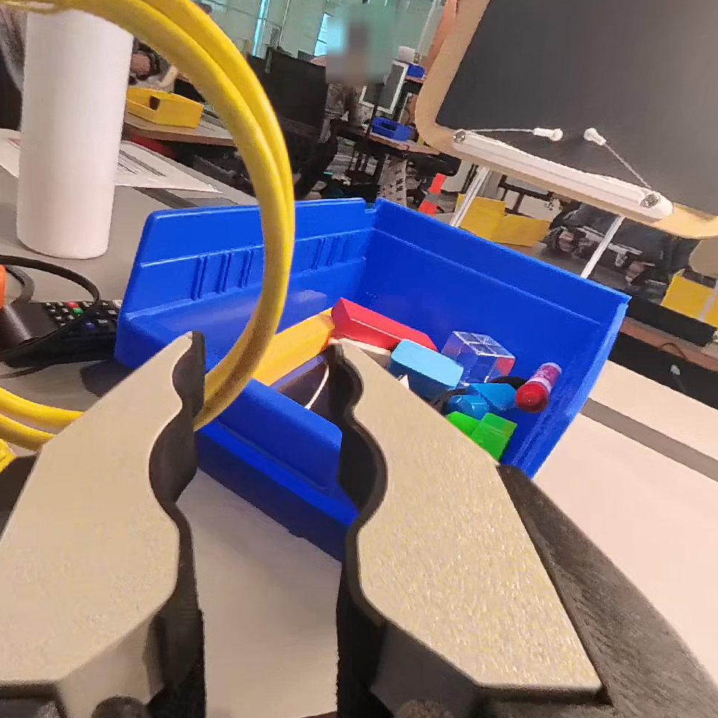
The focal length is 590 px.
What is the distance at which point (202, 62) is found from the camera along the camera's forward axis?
0.374 feet

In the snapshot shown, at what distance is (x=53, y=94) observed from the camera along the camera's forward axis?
400 mm

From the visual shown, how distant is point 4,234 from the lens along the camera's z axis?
457 mm

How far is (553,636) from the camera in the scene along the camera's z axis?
0.071m

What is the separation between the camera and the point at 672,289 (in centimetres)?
186.2

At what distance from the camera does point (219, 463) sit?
0.961 feet

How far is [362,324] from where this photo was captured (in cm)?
44.2

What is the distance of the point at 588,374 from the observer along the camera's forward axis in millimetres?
279

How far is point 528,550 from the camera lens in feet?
0.270
